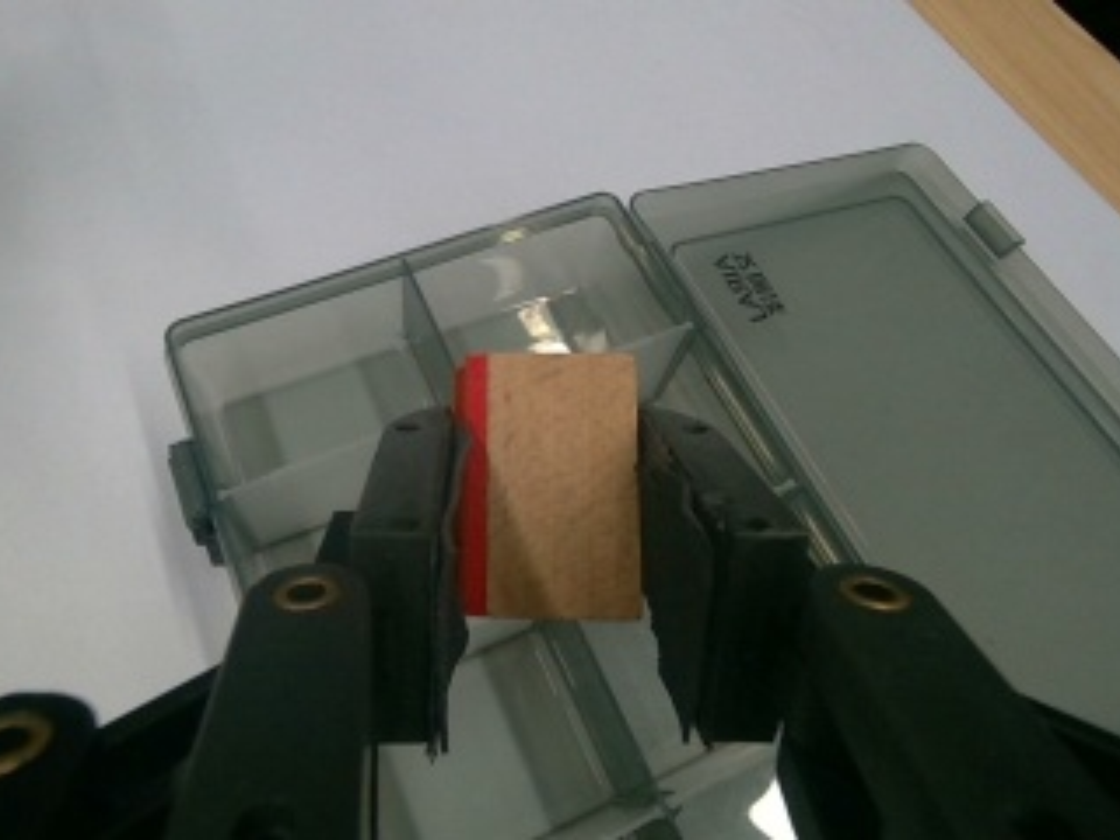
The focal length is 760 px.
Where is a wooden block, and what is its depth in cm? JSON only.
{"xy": [547, 407], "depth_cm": 8.7}
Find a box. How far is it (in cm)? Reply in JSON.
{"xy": [827, 302], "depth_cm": 23.8}
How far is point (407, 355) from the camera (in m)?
0.23
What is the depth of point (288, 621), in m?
0.06
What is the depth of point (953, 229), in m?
0.26
